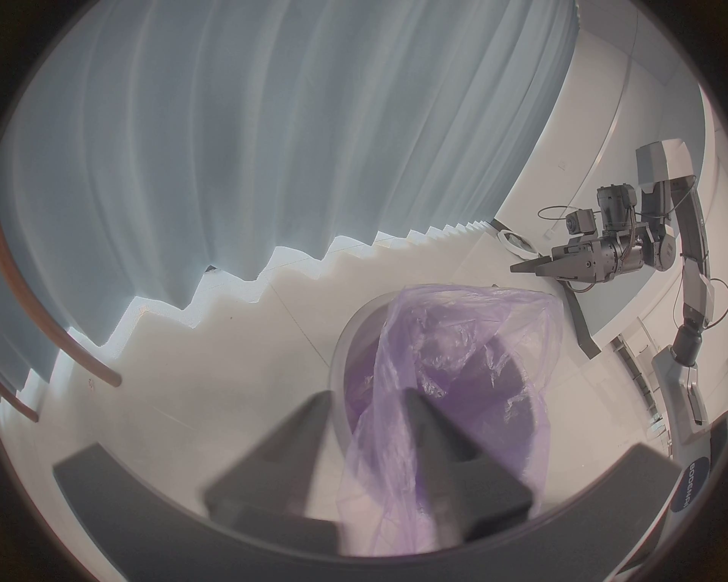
Prompt: how far is the point at (326, 150) from the point at (283, 376) in real life
In cm, please.
Response: approximately 46.0 centimetres

Prompt: how far is the point at (384, 197) from the point at (419, 281) in real life
In cm, please.
Response: approximately 31.9 centimetres

Prompt: how far is the point at (201, 400) from the point at (506, 193) in real life
In cm, please.
Response: approximately 235.7 centimetres

Prompt: Along the optical axis, what's the offset from the point at (283, 376) to the point at (497, 179) in cm?
Response: approximately 77.1 centimetres

Prompt: How much further from the lens than the point at (326, 150) is the point at (419, 281) in cm?
Response: approximately 34.9 centimetres

Prompt: Depth reading at the point at (506, 193) in cm?
Response: approximately 150.1 centimetres

Prompt: Which sits further from the lens, the point at (201, 400) or the point at (384, 197)?
Response: the point at (384, 197)

